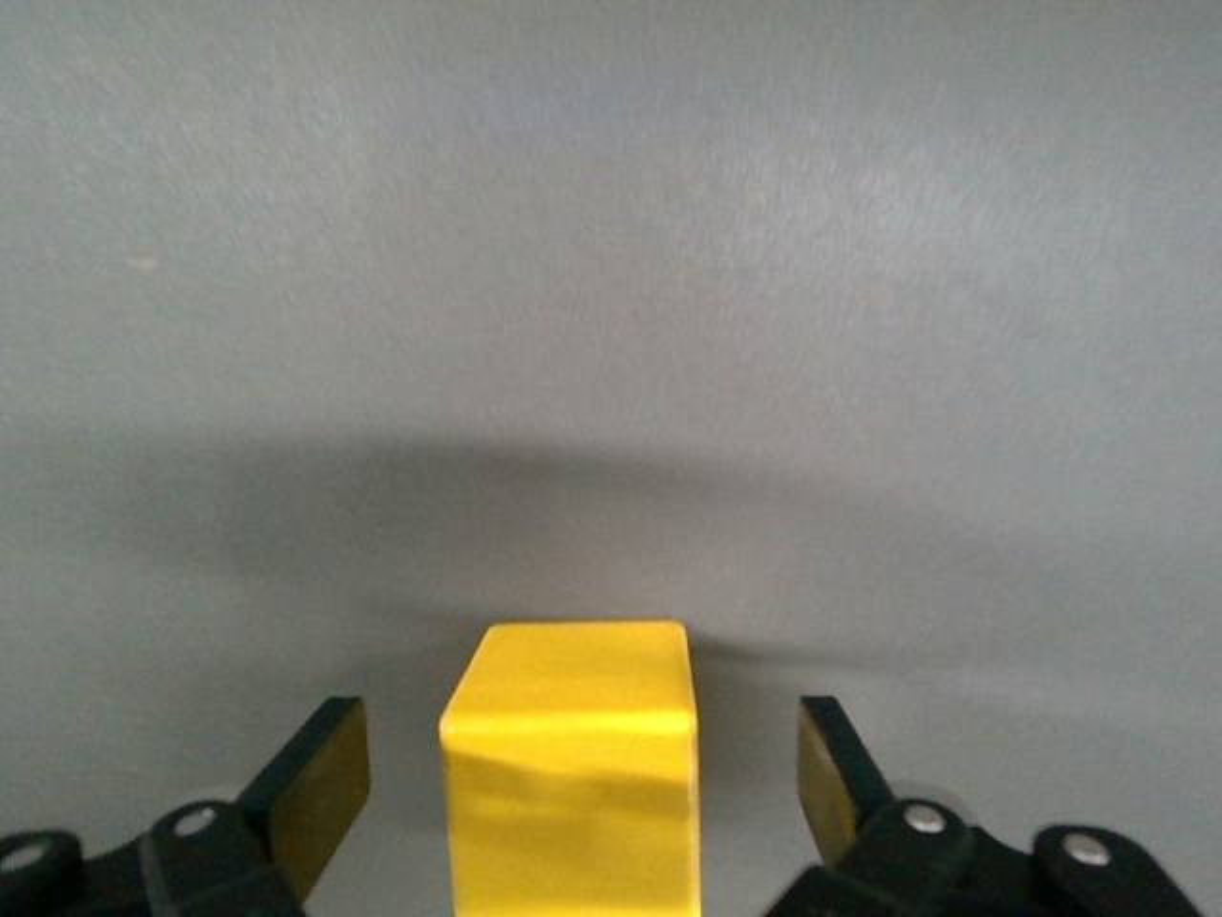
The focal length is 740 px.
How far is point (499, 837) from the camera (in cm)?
13.1
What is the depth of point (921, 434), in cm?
17.9
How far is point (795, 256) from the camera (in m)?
0.174
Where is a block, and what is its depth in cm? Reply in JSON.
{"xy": [571, 767], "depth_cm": 13.0}
